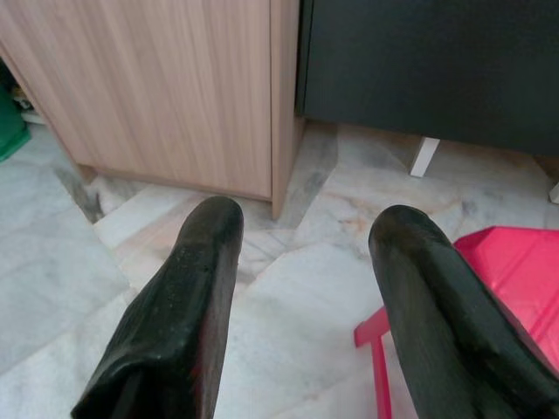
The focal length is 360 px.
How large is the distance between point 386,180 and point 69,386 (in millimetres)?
923

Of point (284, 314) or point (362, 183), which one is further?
point (362, 183)

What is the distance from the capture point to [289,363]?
0.724 m

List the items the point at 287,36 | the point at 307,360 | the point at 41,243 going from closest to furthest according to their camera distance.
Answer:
1. the point at 287,36
2. the point at 307,360
3. the point at 41,243

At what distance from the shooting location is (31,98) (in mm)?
791

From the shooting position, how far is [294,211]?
0.974 meters

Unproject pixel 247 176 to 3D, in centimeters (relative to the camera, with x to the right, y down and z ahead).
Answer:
(-7.9, -7.9, 84.2)

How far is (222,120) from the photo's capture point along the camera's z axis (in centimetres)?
72.7

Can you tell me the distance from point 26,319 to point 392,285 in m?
0.928

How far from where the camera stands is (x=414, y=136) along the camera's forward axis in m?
1.179

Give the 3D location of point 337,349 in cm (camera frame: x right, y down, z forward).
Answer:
(11.9, 29.3, 74.1)

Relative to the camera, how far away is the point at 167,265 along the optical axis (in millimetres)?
69

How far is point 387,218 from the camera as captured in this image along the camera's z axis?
3.91 inches

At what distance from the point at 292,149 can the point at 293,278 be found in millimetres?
336

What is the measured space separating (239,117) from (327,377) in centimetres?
55.1

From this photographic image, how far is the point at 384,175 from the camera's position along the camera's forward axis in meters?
1.067

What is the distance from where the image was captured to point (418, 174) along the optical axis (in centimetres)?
104.6

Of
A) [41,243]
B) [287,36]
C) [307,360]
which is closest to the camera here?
[287,36]

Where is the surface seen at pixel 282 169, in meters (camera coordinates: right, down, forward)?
(0.004, -0.097, 0.850)

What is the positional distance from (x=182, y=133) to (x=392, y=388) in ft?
2.126

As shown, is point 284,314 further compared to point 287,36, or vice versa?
point 284,314

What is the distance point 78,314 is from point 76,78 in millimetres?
509

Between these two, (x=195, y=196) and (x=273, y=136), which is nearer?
(x=273, y=136)
